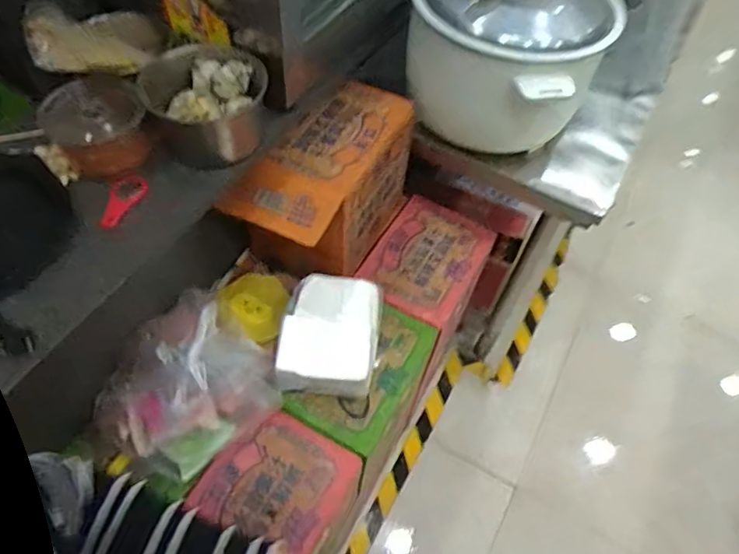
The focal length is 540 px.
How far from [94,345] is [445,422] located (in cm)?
89.4

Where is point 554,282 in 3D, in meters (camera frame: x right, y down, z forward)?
(0.597, 0.019, 1.755)

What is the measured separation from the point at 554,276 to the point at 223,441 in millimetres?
1269

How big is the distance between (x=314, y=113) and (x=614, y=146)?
1.816ft

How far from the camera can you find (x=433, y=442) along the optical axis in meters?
1.419

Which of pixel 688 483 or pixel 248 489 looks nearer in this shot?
pixel 248 489

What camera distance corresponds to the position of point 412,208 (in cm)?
112.8

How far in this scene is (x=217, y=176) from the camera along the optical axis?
2.513ft

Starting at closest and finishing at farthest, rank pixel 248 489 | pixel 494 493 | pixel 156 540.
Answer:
pixel 156 540, pixel 248 489, pixel 494 493

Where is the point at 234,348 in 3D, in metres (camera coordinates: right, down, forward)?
(-0.198, 0.105, 0.800)

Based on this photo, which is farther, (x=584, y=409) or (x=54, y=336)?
(x=584, y=409)

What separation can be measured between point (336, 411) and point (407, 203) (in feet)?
1.517

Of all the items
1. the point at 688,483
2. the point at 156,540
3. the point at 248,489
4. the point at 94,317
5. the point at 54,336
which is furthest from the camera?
the point at 688,483

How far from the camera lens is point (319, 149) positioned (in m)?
0.888

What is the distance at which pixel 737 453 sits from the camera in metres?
1.490

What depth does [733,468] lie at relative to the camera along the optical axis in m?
1.488

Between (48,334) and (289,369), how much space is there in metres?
0.343

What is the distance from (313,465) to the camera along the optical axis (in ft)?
2.744

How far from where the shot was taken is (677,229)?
1867 mm

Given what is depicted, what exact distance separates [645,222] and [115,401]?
5.659 ft

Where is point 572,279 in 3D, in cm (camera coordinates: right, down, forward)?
(66.7, 0.9, 178.9)

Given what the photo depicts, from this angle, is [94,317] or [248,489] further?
[94,317]

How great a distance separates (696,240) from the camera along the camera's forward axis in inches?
73.16
